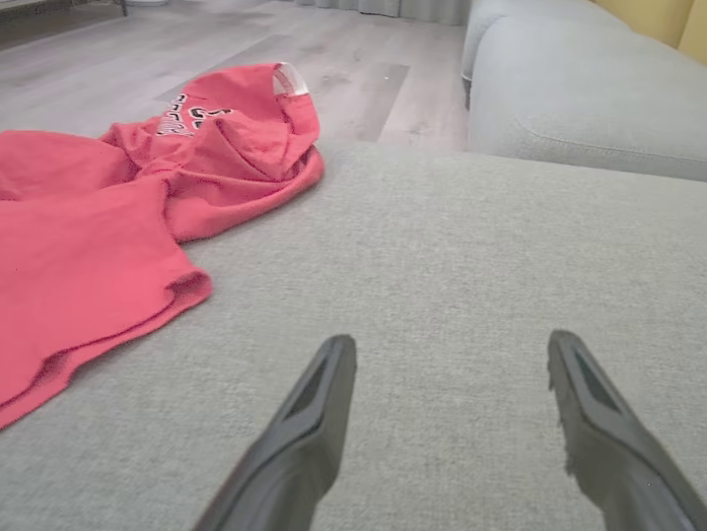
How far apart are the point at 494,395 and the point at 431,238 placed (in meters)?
0.129

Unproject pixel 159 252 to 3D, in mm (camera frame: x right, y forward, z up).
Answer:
(-104, 296, 6)

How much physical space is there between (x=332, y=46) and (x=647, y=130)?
2.289m

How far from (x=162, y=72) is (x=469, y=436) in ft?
7.076

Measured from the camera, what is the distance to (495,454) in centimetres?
19.0

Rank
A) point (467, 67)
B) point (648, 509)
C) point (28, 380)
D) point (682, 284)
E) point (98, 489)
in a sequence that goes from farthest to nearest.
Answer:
point (467, 67) → point (682, 284) → point (28, 380) → point (98, 489) → point (648, 509)

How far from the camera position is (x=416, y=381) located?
8.73 inches

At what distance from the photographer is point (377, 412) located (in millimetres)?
210

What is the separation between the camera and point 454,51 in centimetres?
279.6

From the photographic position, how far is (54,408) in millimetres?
221

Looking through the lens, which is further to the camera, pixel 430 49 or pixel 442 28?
pixel 442 28

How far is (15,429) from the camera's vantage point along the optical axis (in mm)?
214

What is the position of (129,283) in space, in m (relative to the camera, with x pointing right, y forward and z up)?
(-0.112, 0.275, -0.010)

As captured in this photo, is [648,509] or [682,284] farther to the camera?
[682,284]

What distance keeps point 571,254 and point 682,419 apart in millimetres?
130

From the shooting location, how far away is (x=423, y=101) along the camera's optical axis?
6.385 feet

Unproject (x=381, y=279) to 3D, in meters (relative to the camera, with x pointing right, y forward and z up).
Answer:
(0.016, 0.282, -0.008)

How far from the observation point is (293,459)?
7.5cm

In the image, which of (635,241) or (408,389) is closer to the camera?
(408,389)

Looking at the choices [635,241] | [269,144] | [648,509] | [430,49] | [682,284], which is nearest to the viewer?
[648,509]

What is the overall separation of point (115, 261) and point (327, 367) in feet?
0.753

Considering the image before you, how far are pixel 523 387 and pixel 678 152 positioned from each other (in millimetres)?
593

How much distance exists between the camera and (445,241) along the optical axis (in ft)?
1.030
